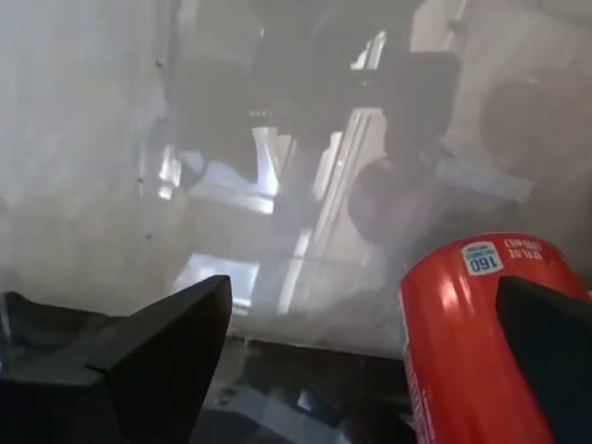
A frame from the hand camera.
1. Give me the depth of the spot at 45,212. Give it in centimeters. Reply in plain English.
The spot at 45,212 lies at roughly 15.6 centimetres from the camera.
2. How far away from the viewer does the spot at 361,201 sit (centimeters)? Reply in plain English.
In camera coordinates, the spot at 361,201 has a depth of 15.2 centimetres.
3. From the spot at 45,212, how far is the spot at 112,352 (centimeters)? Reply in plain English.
A string stretched from the spot at 45,212 to the spot at 112,352 would measure 11.2 centimetres.
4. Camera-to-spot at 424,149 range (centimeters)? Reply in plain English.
The spot at 424,149 lies at roughly 14.2 centimetres from the camera.
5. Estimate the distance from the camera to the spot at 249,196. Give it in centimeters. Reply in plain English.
The depth of the spot at 249,196 is 15.2 centimetres.
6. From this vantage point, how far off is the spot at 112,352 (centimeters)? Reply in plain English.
From where the picture was taken, the spot at 112,352 is about 6.7 centimetres away.
